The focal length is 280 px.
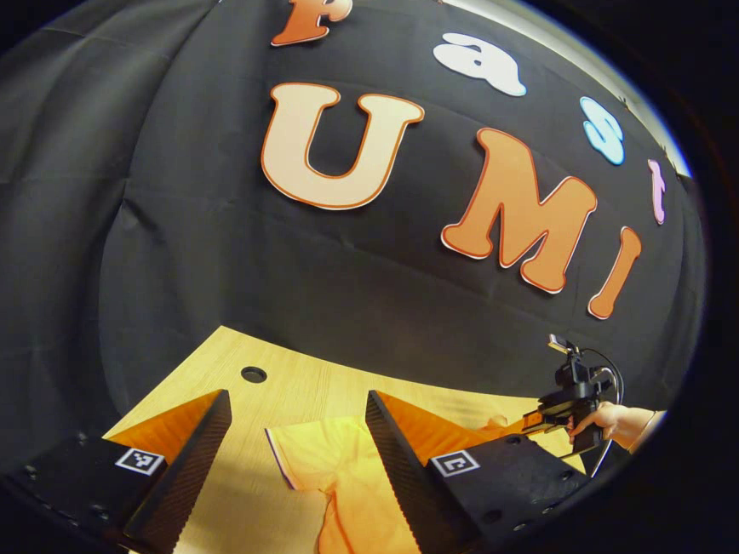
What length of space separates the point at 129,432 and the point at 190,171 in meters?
0.591

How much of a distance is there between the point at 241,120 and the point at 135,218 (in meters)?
0.350

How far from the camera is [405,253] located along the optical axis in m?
0.587

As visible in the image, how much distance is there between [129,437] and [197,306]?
0.604 metres

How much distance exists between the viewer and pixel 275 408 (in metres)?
0.433

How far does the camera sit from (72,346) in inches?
12.00

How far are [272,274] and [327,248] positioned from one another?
0.146 m

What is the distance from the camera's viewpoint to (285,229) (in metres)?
0.564

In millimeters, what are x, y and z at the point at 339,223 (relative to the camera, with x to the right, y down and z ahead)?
(-61, -129, 563)

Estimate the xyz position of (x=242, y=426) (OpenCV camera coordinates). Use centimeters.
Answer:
(-19.5, 29.0, 35.5)

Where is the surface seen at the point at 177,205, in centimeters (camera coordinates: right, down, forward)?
(-40.3, -18.3, 46.2)

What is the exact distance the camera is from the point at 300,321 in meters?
0.641

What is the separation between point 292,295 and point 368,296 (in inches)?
6.97

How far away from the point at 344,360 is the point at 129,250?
24.37 inches

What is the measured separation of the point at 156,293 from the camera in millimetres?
495

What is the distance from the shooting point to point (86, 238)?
0.314 metres

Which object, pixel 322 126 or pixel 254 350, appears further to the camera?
pixel 254 350

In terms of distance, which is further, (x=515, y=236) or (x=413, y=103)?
(x=515, y=236)

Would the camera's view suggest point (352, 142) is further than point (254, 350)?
No

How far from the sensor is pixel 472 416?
0.600m

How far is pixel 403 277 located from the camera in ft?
1.986
